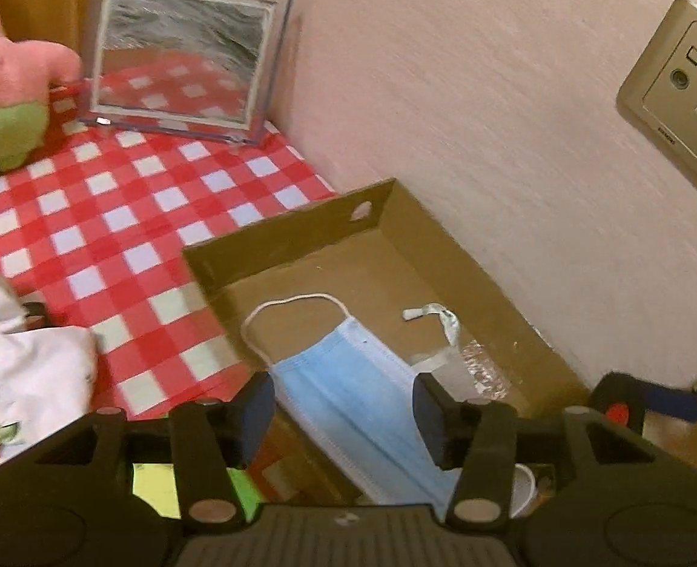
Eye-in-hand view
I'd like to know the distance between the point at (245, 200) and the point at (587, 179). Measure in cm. 31.0 centimetres
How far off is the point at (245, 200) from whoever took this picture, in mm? 434 millimetres
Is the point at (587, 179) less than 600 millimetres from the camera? yes
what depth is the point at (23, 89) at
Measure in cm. 32.6 centimetres
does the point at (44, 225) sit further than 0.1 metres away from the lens yes
